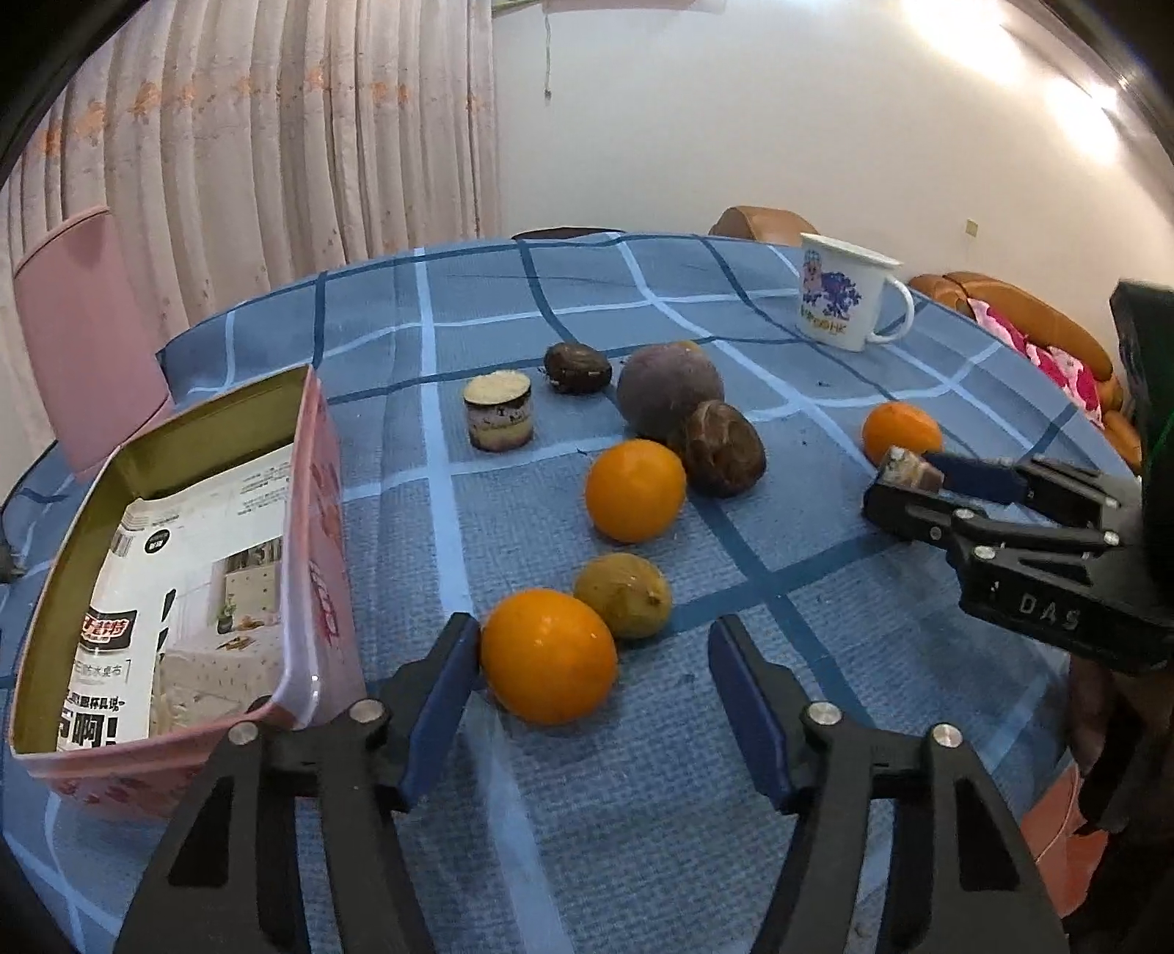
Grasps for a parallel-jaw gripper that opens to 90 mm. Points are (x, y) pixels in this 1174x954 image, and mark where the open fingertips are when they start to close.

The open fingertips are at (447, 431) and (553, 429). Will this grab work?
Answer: Yes

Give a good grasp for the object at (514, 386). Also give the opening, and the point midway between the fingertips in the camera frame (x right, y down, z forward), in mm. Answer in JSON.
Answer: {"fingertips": [[446, 429], [553, 415]], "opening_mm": 54, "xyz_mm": [-45, -41, 217]}

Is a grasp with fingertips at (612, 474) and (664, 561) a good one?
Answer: Yes

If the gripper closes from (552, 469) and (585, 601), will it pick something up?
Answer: No

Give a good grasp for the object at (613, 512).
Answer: [[572, 481], [703, 546]]

